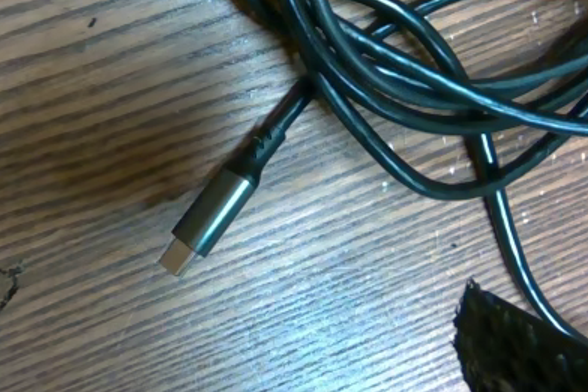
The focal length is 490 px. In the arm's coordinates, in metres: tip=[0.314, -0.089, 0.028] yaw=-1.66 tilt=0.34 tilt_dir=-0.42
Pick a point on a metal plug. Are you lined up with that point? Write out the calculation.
Metal plug: at (213, 215)
Where the gripper would land: (208, 242)
Error right in the picture ~ 0.000 m
Error up in the picture ~ 0.012 m
Picture right, in the arm's axes = (cos(yaw), sin(yaw)) = (cos(-1.66), sin(-1.66)) = (-0.089, -0.996)
Picture up, in the arm's axes = (-sin(yaw), cos(yaw)) = (0.996, -0.089)
Move = error right * picture right + error up * picture up = 0.000 * (-0.089, -0.996) + 0.012 * (0.996, -0.089) = (0.012, -0.001) m
Goal = tip + move = (0.314, -0.089) + (0.012, -0.001) = (0.326, -0.090) m
Distance to move = sqrt(0.012**2 + (-0.001)**2) = 0.012 m
Lined up (within 0.02 m)? 0.012 < 0.02, so yes
